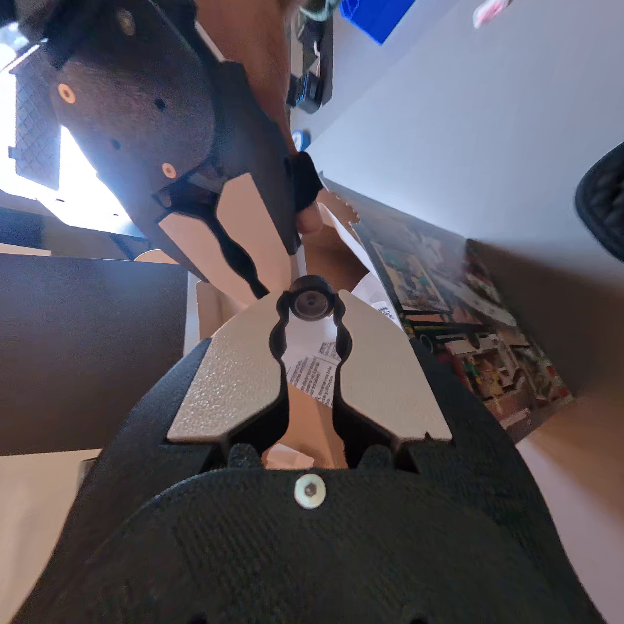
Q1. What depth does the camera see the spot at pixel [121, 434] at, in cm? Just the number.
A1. 6.3

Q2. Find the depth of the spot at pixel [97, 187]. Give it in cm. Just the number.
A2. 49.5

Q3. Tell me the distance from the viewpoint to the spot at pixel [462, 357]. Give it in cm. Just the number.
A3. 16.7

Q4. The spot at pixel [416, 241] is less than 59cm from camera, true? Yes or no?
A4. yes

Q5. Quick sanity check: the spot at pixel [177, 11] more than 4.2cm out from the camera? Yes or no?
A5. yes

